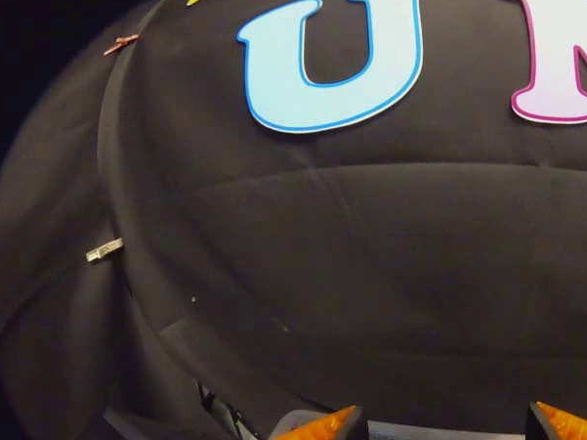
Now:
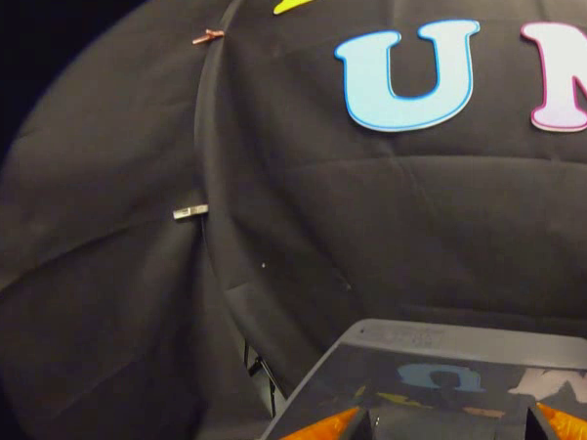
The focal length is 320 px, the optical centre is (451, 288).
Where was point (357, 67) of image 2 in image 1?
[263, 50]
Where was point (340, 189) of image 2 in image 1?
[252, 215]
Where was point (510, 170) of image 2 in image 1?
[479, 182]
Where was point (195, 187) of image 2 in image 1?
[104, 220]
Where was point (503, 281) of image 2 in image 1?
[473, 324]
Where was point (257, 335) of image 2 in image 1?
[207, 375]
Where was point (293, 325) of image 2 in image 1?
[239, 363]
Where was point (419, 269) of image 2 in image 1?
[365, 312]
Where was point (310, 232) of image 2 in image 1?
[229, 267]
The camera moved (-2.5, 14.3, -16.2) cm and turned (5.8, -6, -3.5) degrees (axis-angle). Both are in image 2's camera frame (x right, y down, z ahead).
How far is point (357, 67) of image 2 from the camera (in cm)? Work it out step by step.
Match in image 1: (263, 50)
Lens distortion: too large to triangulate
Depth by eye ≈ 50.8 cm
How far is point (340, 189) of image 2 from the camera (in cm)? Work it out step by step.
Match in image 1: (252, 215)
Lens distortion: too large to triangulate
Depth by eye ≈ 64.8 cm
